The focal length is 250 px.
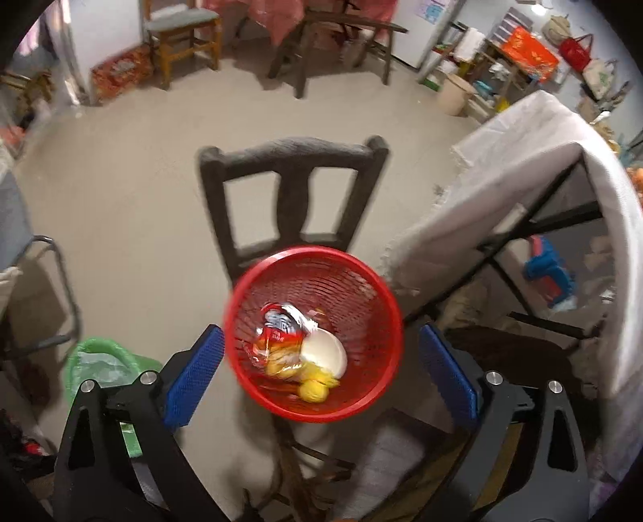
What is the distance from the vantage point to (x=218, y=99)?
101.5 centimetres

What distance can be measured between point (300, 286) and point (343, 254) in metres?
0.090

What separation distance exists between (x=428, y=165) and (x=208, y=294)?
1161mm

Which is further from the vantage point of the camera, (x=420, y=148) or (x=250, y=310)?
(x=420, y=148)

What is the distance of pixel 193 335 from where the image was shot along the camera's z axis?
2.012 ft

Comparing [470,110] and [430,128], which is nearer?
[430,128]

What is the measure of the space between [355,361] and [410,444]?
14.9 cm

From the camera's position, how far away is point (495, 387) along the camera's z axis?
6.1cm

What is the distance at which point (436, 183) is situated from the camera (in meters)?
1.096

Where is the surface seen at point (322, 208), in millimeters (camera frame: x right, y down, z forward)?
(0, -179, 878)

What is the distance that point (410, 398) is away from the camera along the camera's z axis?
0.675 meters

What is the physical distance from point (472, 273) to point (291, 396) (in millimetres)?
527

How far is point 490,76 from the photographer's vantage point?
1.231m

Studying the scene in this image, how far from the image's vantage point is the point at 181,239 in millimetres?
708

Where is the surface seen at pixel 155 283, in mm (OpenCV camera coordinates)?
(-512, 77, 635)

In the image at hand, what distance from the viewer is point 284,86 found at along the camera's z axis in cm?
116.1

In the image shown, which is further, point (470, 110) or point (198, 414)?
point (470, 110)

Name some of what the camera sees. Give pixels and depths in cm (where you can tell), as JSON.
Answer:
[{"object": "red snack wrapper", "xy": [277, 337]}, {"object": "dark wooden chair", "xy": [293, 193], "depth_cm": 34.4}, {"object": "red mesh basket", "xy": [362, 281]}, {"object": "green-lined bin", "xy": [101, 361]}]
